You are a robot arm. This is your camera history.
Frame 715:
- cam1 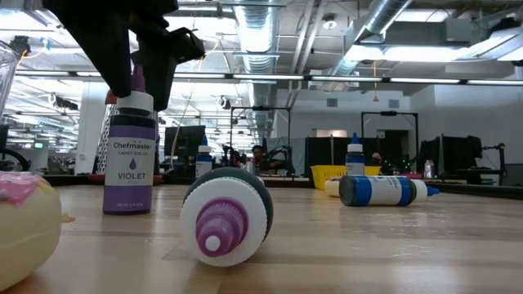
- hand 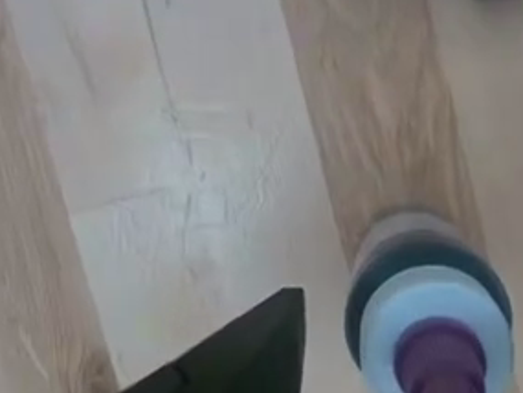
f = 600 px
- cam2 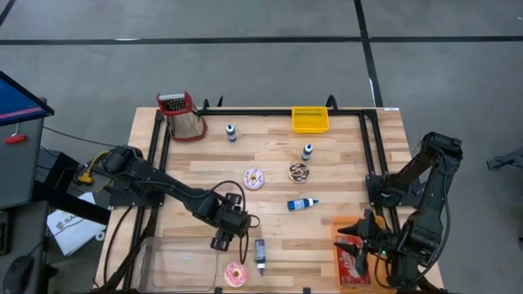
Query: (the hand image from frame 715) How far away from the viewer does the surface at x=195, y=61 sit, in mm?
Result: 202 mm
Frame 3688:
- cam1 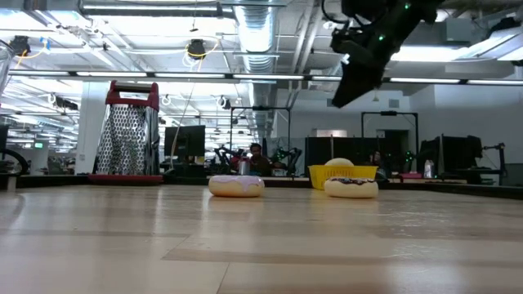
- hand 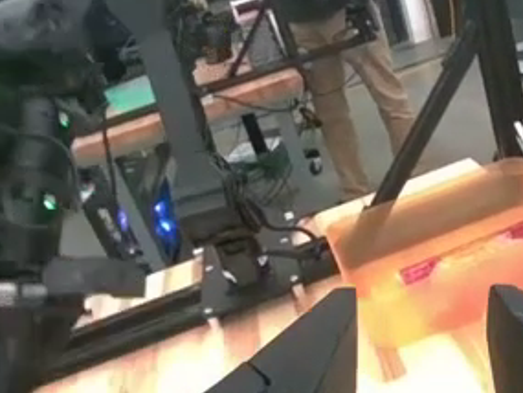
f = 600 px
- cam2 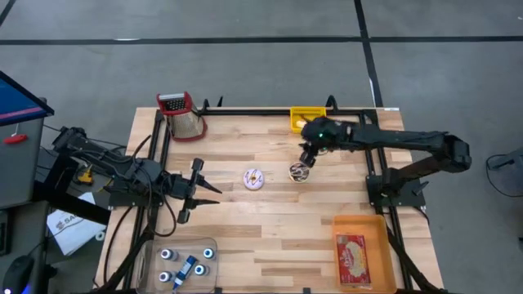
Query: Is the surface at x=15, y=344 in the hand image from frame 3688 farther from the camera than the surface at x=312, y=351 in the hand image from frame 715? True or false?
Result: True
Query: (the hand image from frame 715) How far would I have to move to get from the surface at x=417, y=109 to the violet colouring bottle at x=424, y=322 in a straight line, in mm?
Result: 107 mm
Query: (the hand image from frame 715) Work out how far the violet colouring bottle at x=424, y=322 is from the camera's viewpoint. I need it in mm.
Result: 97 mm
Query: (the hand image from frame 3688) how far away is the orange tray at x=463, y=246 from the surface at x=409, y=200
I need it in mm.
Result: 86 mm
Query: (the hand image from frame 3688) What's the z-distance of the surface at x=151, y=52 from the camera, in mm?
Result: 663 mm
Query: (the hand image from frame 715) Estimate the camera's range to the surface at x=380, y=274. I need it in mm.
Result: 113 mm
